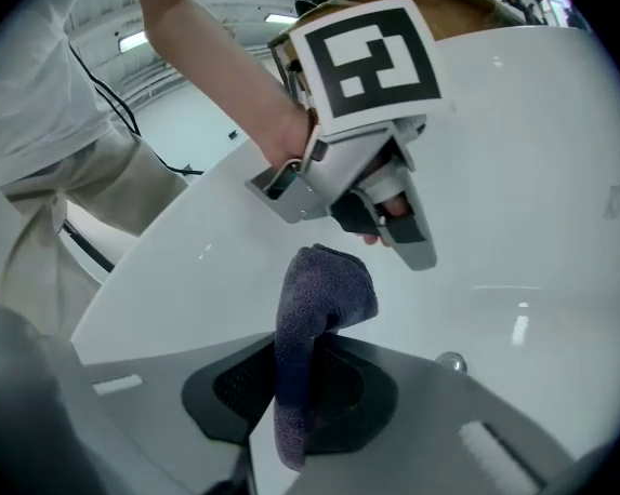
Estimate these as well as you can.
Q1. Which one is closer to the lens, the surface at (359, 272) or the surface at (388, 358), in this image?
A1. the surface at (388, 358)

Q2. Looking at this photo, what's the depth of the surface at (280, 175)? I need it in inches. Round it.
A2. about 5 inches

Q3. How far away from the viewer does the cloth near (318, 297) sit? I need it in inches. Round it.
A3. about 3 inches

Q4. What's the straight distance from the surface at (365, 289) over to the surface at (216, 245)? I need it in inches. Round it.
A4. about 6 inches

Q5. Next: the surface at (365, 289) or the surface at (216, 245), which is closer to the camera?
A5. the surface at (365, 289)

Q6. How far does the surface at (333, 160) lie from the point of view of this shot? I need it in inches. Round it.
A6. about 3 inches

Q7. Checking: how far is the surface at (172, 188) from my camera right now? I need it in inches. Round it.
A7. about 11 inches

